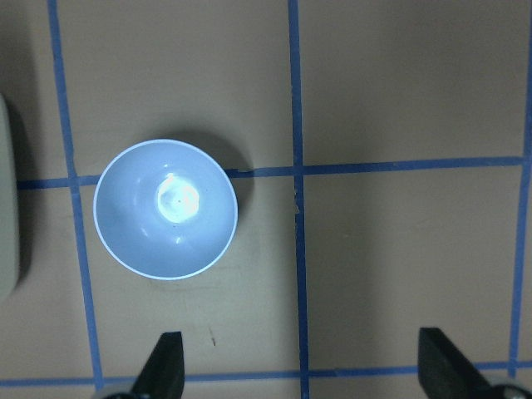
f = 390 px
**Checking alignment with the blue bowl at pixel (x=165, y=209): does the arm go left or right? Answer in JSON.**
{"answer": "left"}

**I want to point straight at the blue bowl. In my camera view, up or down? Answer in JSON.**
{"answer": "up"}

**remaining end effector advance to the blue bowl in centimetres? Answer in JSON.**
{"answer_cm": 25.5}

